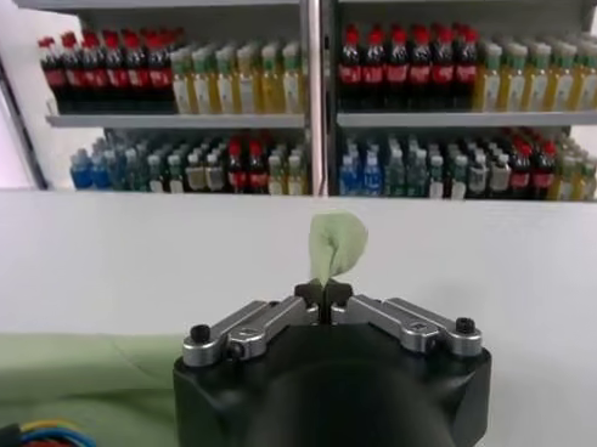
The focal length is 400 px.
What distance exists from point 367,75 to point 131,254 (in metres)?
1.02

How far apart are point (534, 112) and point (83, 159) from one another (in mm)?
1555

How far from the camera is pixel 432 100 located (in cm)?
125.9

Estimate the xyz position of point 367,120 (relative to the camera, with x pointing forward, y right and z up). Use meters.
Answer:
(1.261, 0.221, 0.325)

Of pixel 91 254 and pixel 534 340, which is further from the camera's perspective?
pixel 91 254

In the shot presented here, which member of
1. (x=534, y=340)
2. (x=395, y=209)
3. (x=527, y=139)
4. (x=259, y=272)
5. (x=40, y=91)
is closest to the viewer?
(x=534, y=340)

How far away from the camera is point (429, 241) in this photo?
17.21 inches

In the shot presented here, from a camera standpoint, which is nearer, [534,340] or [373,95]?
[534,340]

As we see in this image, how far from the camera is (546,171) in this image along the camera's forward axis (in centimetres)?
126.6

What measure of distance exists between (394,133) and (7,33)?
6.229 feet

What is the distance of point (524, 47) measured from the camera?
3.772 feet

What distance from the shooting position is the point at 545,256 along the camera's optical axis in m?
0.40

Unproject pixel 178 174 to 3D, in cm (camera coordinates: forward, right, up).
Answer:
(146.3, -42.4, 17.4)

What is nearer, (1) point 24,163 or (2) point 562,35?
(2) point 562,35

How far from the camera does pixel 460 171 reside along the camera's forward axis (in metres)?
1.31

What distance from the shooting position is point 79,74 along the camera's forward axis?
4.445 ft

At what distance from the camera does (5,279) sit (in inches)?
16.49

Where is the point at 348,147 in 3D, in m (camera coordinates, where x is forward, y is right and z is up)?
(1.483, 0.187, 0.281)

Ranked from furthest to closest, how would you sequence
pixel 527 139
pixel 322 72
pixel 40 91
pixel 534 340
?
pixel 40 91 > pixel 527 139 > pixel 322 72 > pixel 534 340

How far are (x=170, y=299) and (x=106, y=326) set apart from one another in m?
0.06

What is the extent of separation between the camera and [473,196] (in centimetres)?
134.5

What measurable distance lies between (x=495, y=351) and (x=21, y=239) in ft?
1.70

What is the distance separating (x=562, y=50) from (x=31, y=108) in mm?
2410
